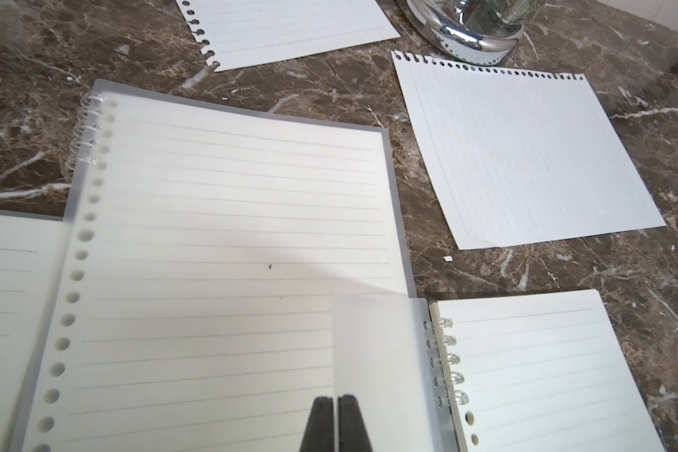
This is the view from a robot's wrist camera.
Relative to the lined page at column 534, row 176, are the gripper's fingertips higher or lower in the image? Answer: lower
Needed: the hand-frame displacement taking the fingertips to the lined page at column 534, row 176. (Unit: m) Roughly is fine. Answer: 0.18 metres right, then 0.01 metres up, then 0.20 metres forward
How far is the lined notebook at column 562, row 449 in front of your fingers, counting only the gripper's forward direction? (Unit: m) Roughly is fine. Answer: 0.05 metres
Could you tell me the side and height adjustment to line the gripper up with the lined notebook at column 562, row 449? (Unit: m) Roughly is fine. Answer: 0.14 metres right, then 0.10 metres down
